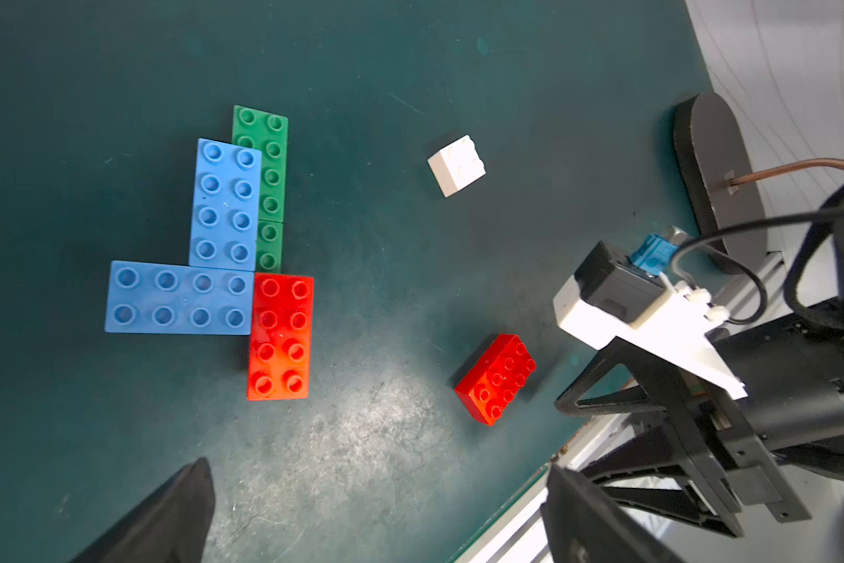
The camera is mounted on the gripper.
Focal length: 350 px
Judging by the image, how wide do you think the small white brick at (456, 165) is (mm)? Answer: 37 millimetres
Would you say the small white brick at (456, 165) or the pinwheel at (230, 258) is farther from the camera? Answer: the small white brick
The loose red brick at (495, 379): how long (mm)? Answer: 66 millimetres
how far is the pinwheel at (230, 258) from the small white brick at (456, 165) in real life
[mm] Answer: 177 millimetres
